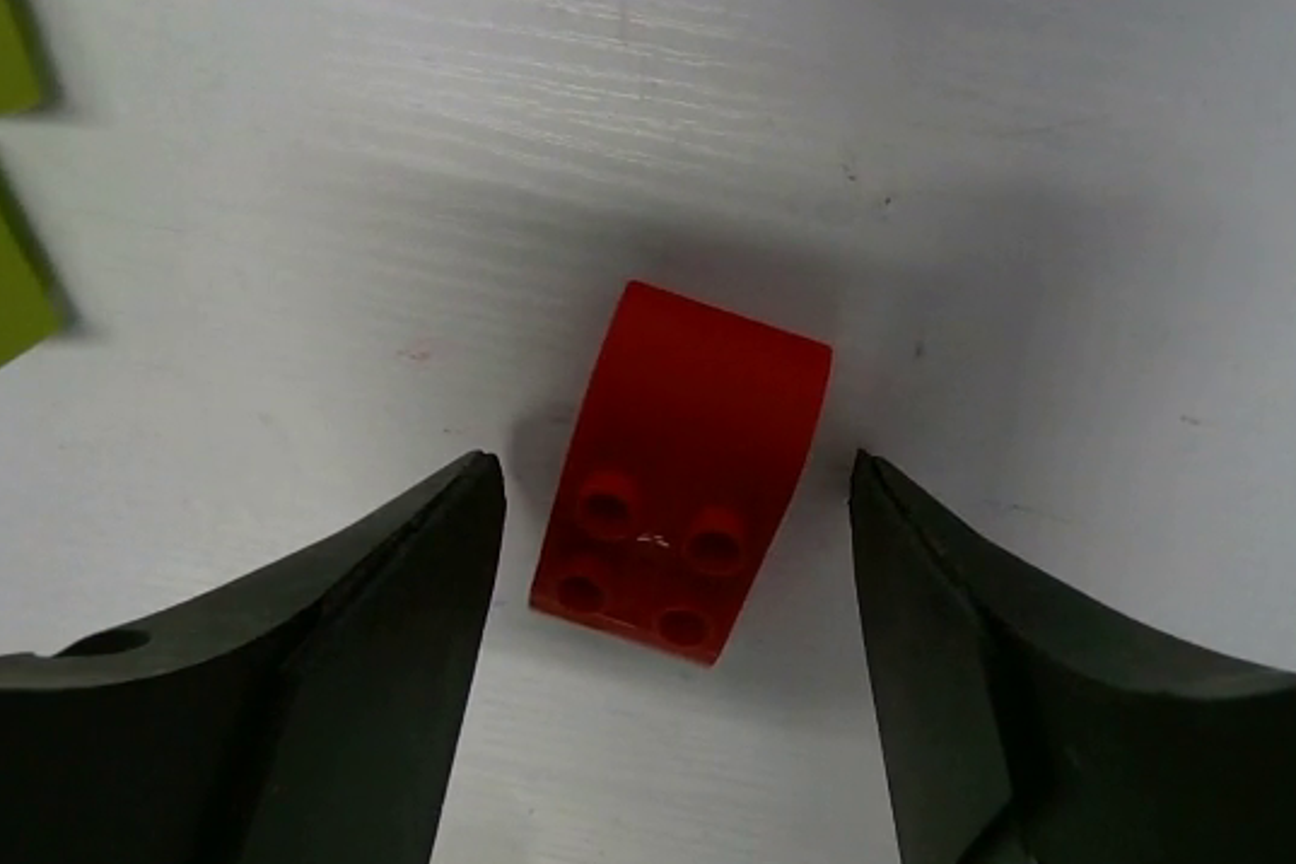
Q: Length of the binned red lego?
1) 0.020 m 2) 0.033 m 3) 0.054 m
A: 3)
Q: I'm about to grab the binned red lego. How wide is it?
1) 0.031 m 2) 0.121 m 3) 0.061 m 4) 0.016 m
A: 1)
